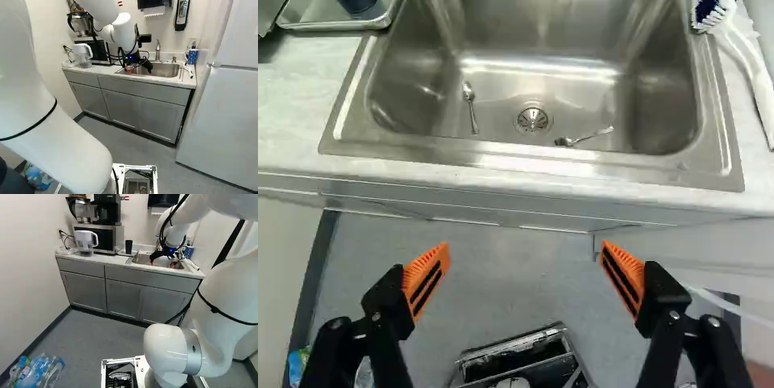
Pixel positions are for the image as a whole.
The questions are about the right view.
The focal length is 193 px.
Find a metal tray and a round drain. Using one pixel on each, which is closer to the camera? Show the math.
Metal tray: at (379, 22), depth ≈ 33.4 cm
Round drain: at (532, 120), depth ≈ 53.5 cm
Comparison: 33.4 < 53.5
Closer to the camera: metal tray
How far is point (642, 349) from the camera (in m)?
1.001
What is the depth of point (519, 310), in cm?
104.8
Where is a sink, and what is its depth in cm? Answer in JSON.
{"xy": [524, 158], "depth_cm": 27.8}
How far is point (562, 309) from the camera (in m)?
1.045
